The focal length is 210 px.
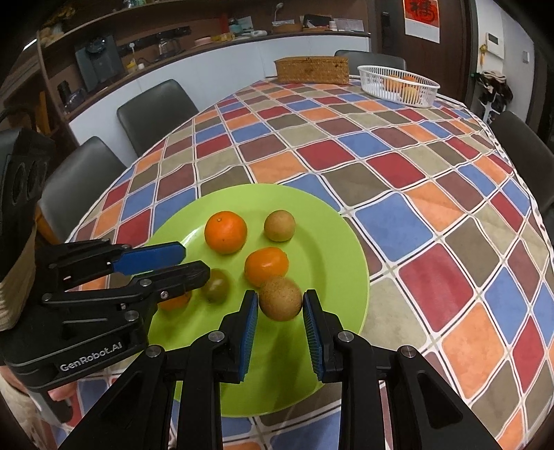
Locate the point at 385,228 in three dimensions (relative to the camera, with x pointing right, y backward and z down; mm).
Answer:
(107, -199, -11)

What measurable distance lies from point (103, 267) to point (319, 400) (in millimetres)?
181

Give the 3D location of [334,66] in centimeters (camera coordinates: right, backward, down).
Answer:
(17.9, -51.6, -56.7)

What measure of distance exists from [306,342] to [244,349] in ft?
0.240

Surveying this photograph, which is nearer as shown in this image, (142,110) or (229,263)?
(229,263)

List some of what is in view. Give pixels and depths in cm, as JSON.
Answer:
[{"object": "rough brown round fruit", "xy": [280, 298], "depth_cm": 11.2}, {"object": "dull olive-green fruit", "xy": [216, 286], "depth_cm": 16.0}]

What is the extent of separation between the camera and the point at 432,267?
0.539 ft

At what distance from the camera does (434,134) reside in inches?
12.39

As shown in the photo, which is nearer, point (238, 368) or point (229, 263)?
point (238, 368)

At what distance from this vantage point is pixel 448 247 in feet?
0.567

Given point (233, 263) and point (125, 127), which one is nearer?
point (233, 263)

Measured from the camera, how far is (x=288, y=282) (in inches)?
4.66

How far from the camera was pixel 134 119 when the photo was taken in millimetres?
669

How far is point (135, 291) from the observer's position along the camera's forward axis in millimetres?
87

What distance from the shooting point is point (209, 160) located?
0.329 m

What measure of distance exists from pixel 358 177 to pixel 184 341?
0.859ft

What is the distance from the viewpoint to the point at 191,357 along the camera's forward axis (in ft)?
0.209

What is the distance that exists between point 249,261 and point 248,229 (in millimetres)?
56
